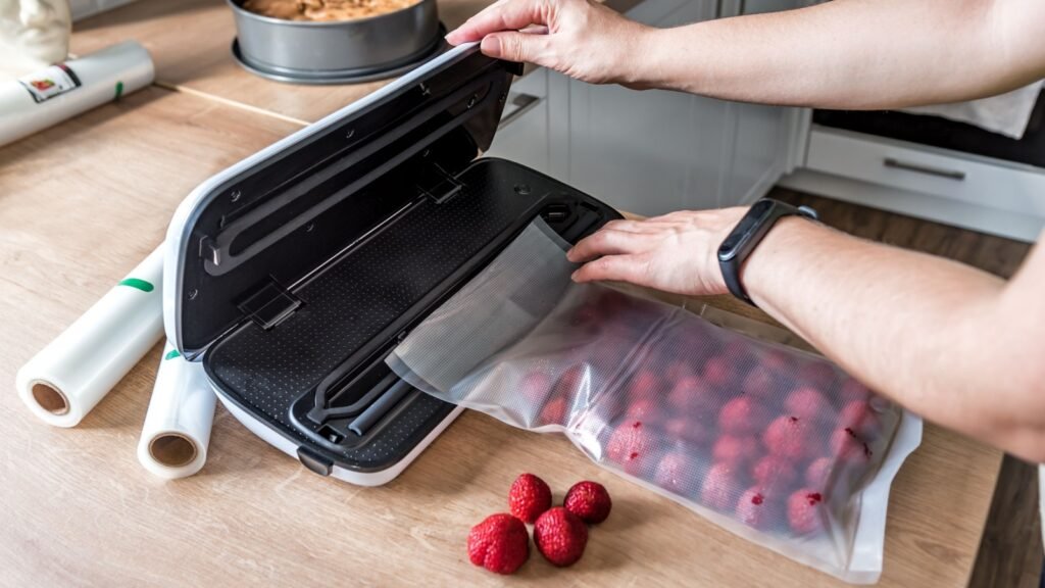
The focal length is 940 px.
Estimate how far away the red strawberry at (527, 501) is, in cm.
77.6
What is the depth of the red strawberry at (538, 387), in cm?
87.3
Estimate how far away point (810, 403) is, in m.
0.830
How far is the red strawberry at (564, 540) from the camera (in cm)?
73.4
